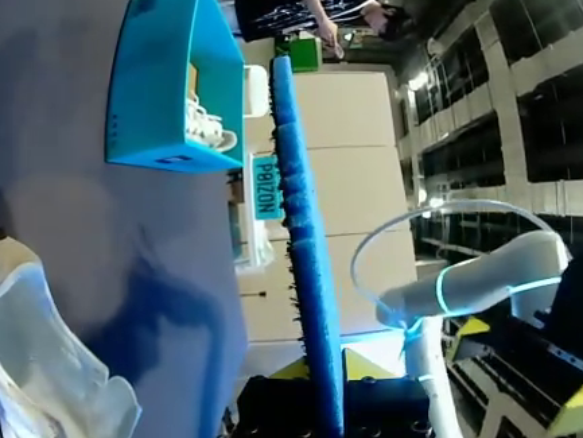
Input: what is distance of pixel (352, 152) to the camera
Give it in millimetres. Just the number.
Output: 2431
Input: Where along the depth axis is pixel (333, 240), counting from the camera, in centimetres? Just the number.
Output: 229.9
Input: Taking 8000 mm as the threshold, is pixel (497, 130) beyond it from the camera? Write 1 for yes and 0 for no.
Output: 0
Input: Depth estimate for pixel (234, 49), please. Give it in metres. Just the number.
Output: 0.606
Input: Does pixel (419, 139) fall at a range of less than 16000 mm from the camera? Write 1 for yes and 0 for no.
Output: 1
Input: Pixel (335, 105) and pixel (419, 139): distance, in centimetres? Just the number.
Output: 525.7
